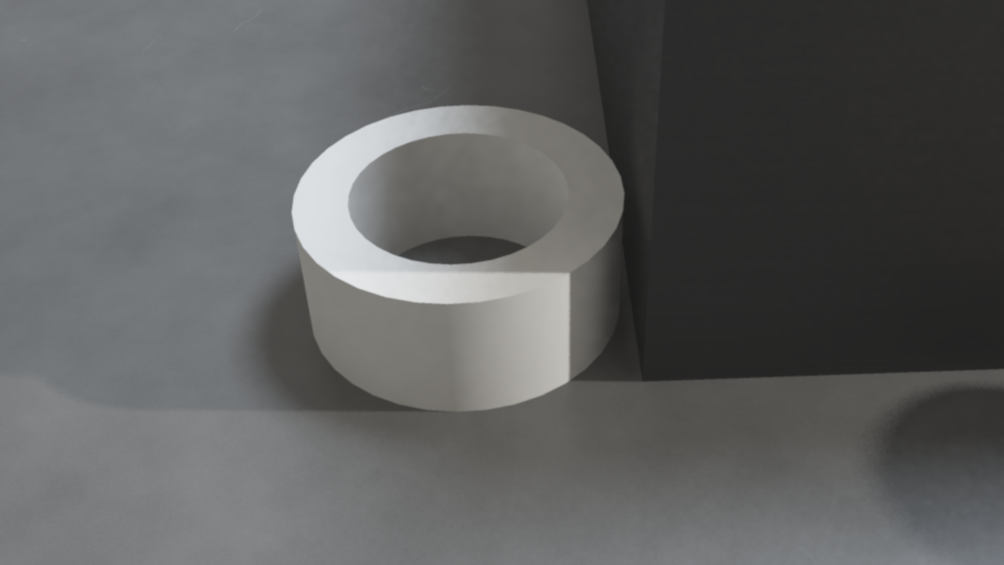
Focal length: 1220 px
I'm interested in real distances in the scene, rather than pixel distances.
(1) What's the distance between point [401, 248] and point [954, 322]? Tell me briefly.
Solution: It's about 20.2 centimeters.
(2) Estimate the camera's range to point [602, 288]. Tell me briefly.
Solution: Roughly 40.8 centimeters.
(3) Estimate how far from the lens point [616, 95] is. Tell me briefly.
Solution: About 47.5 centimeters from the camera.
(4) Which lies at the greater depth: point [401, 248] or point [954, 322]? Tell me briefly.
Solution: Farther: point [401, 248]
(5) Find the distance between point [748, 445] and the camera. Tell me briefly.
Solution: Somewhere near 39.3 centimeters.
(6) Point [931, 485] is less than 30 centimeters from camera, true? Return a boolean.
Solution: false
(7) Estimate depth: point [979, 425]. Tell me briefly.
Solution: Point [979, 425] sits about 39.6 centimeters away.
